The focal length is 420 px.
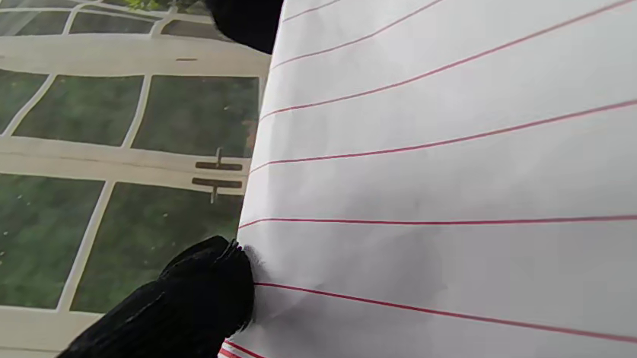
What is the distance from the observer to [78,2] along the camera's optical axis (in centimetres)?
89.2

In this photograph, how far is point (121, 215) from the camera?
51.1cm

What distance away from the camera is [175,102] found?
694 millimetres

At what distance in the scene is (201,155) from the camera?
2.012 ft

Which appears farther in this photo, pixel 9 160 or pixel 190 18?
pixel 190 18

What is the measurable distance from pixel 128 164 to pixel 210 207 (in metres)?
0.142

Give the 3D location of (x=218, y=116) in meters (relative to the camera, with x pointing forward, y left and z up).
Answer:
(0.685, 0.165, 0.100)

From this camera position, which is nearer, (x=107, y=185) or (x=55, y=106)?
(x=107, y=185)

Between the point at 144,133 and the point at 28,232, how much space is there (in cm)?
22.5

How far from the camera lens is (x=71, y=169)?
55.3 centimetres

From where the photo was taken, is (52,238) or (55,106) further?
(55,106)

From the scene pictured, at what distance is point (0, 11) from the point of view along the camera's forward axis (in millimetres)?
825

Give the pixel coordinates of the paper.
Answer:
(489, 206)

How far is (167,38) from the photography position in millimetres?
843

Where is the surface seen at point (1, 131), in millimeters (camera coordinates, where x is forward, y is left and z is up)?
(583, 468, 72)

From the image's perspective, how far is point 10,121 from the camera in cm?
60.0

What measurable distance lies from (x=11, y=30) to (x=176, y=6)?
0.332 meters

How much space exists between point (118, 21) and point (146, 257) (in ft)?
1.968
